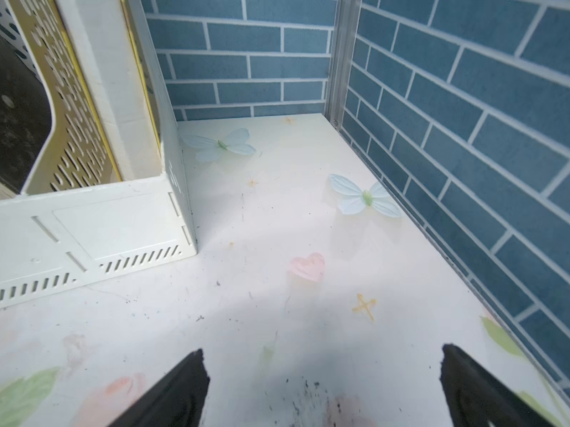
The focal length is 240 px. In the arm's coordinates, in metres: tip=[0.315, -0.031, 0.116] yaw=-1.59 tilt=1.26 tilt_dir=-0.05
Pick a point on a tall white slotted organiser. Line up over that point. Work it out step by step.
Tall white slotted organiser: at (83, 230)
Spot straight below the gripper: (301, 413)
Gap right in the image ≈ -0.176 m
Gap up in the image ≈ 0.092 m
Image right, in the arm's axes = (cos(yaw), sin(yaw)) = (cos(-1.59), sin(-1.59)) = (-0.019, -1.000)
Image up, in the arm's axes = (-sin(yaw), cos(yaw)) = (1.000, -0.019)
Move = gap right * image right + gap up * image up = -0.176 * (-0.019, -1.000) + 0.092 * (1.000, -0.019) = (0.095, 0.174) m
Target = tip + move = (0.315, -0.031) + (0.095, 0.174) = (0.410, 0.143) m
Length of the move = sqrt(0.095^2 + 0.174^2) = 0.198 m
Lined up before the move (within 0.02 m)? 0.198 >= 0.02, so no
